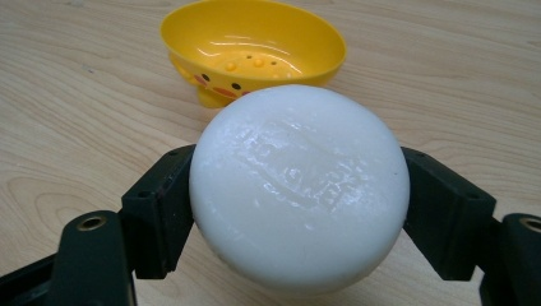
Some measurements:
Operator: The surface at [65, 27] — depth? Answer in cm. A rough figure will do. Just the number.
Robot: 29
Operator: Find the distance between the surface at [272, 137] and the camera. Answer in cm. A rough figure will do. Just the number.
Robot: 8
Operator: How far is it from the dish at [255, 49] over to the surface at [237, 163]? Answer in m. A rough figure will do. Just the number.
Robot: 0.16
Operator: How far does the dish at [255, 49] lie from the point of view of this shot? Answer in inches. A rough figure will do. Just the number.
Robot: 8
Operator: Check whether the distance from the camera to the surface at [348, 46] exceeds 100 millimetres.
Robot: Yes
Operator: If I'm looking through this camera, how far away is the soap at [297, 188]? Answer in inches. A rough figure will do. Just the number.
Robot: 3
